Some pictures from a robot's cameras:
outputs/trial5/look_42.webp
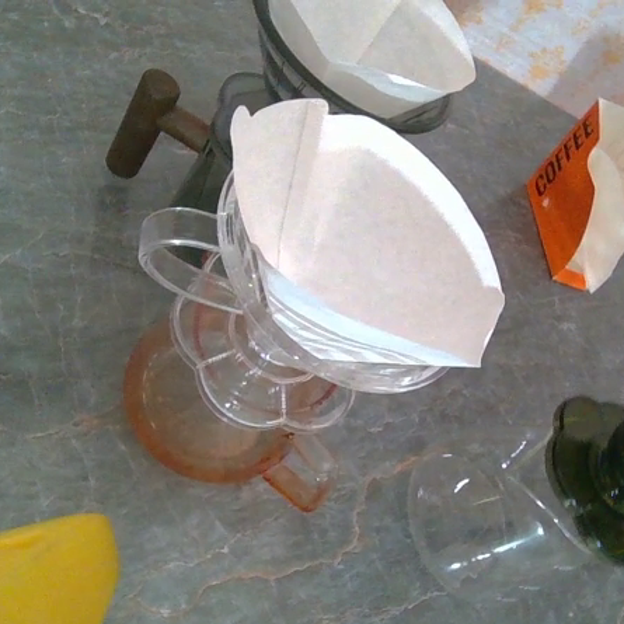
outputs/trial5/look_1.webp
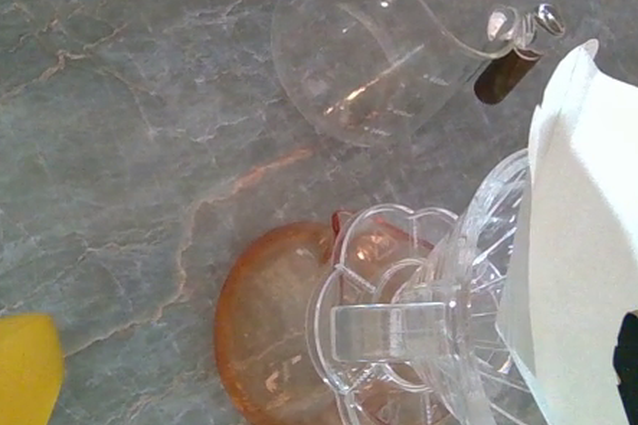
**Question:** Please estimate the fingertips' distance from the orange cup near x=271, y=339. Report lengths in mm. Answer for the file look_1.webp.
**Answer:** Approximately 200 millimeters.

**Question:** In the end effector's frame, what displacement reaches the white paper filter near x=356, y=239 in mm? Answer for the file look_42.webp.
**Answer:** That's 10 millimeters to the left, 21 millimeters up and 114 millimeters forward.

